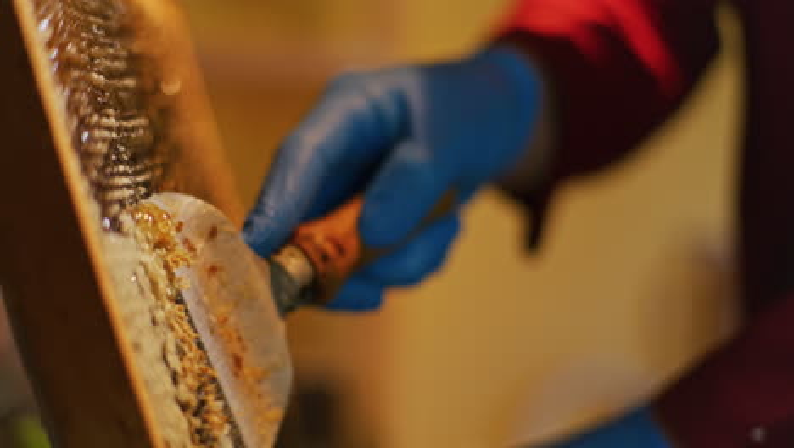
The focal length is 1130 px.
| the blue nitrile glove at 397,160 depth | 24.3 in. |
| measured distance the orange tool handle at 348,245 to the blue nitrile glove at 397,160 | 3.7 in. |
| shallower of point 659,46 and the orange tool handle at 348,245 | The orange tool handle at 348,245. |
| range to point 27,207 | 16.0 in. |
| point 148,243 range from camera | 17.0 in. |
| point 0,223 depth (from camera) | 16.2 in. |
